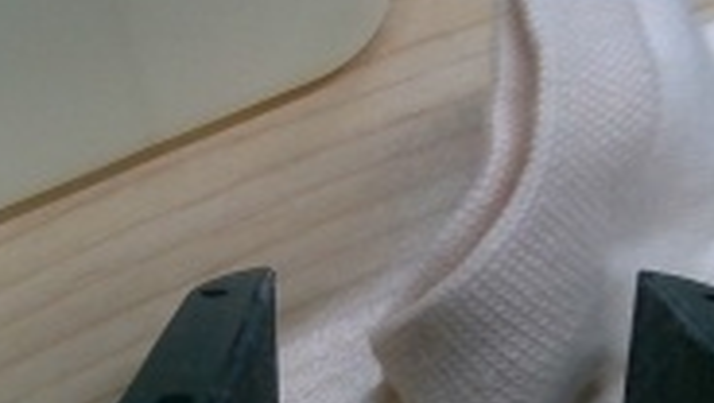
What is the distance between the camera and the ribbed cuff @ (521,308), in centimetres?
9.1 centimetres
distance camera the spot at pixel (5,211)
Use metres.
0.137 metres
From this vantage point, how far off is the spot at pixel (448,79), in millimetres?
157 millimetres
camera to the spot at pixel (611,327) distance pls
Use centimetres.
10.1 centimetres
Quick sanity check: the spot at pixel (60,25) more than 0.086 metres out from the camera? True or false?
true
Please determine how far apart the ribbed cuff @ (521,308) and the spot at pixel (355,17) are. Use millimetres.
71 millimetres
